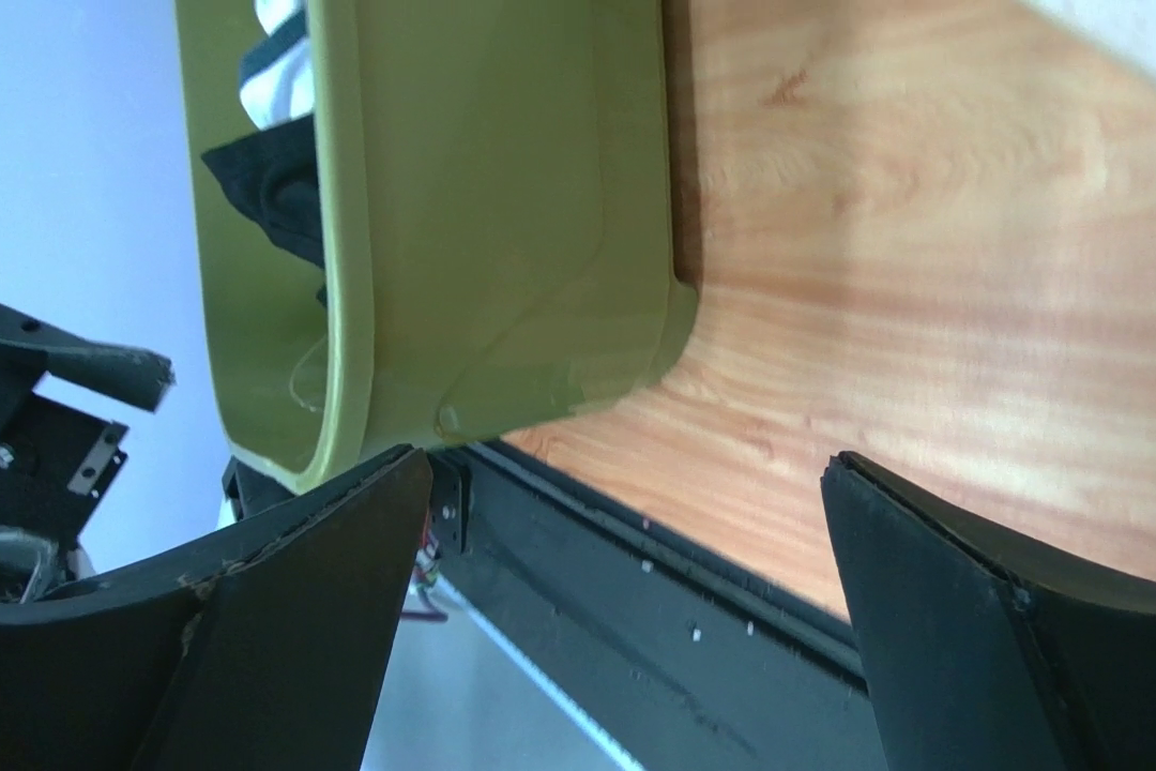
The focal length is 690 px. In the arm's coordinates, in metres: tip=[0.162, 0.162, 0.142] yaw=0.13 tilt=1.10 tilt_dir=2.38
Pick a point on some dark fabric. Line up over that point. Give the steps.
Dark fabric: at (263, 167)
Where the gripper would land: (936, 401)
Error right in the image: about -0.241 m
Error up in the image: about 0.098 m
Image right, in the arm's axes = (cos(yaw), sin(yaw)) = (cos(0.13), sin(0.13)) = (0.992, 0.130)
Image up, in the arm's axes = (-sin(yaw), cos(yaw)) = (-0.130, 0.992)
Move = error right * image right + error up * image up = -0.241 * (0.992, 0.130) + 0.098 * (-0.130, 0.992) = (-0.252, 0.066) m
Goal = tip + move = (0.162, 0.162) + (-0.252, 0.066) = (-0.090, 0.228) m
Length of the move = sqrt((-0.252)^2 + 0.066^2) = 0.260 m
Lined up to begin with (within 0.02 m)? 0.260 >= 0.02, so no
